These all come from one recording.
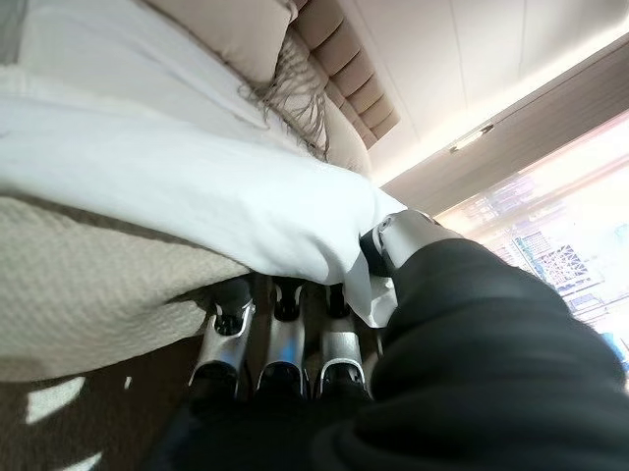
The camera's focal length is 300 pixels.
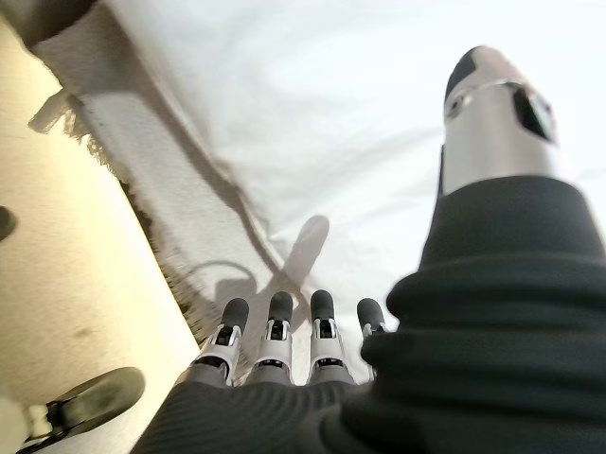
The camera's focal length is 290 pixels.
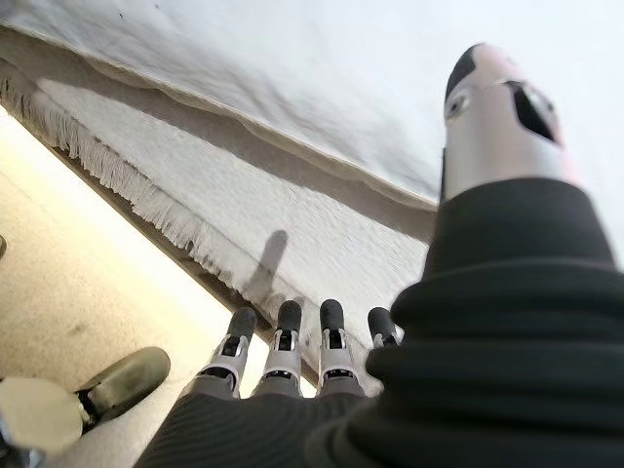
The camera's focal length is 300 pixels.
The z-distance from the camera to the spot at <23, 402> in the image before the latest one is 0.38 meters.
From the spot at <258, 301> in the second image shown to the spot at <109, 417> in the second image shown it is 0.32 meters.
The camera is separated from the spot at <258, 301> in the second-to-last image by 0.26 meters.
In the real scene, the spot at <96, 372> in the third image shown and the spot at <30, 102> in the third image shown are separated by 0.33 meters, point to point.
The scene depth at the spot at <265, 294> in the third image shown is 0.30 meters.
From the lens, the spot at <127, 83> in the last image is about 0.27 meters away.
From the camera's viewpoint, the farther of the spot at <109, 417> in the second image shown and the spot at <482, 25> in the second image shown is the spot at <109, 417> in the second image shown.
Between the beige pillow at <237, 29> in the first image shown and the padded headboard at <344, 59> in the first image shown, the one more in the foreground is the beige pillow.
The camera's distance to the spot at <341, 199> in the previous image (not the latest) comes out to 0.20 meters.
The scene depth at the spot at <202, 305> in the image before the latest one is 0.30 meters.
